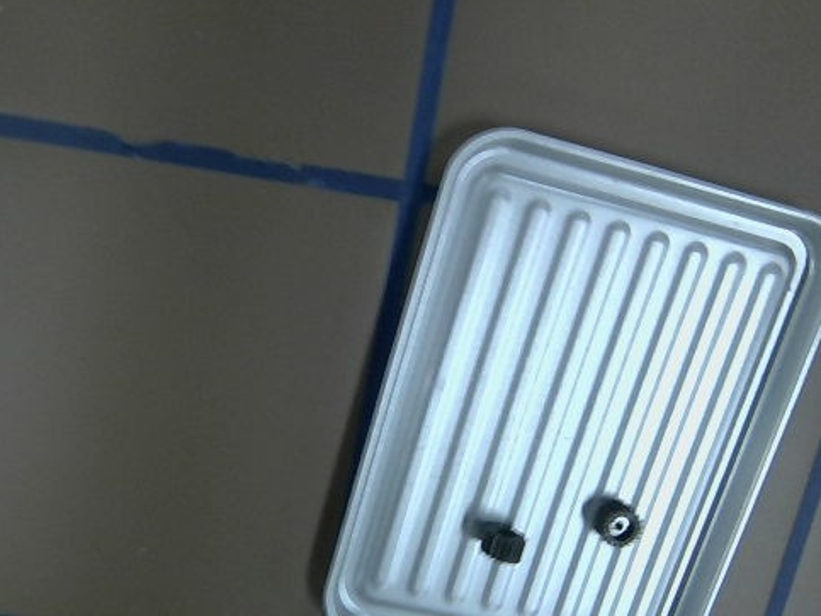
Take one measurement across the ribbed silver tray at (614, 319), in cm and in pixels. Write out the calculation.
Real size: about 19.9 cm
Edges: (389, 371), (760, 480)
Size in pixels = sqrt((760 - 389)^2 + (480 - 371)^2) = 387 px
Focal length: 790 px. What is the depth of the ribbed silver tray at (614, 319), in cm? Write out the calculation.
Distance from the camera = focal length * real size / size in pixels = 790 * 19.9 / 387 = 40.6 cm
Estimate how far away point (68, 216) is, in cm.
35.0
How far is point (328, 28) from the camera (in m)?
0.341
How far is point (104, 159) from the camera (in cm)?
34.6
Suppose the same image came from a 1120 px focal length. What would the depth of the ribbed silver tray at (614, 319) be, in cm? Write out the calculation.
Distance from the camera = focal length * real size / size in pixels = 1120 * 19.9 / 387 = 57.6 cm
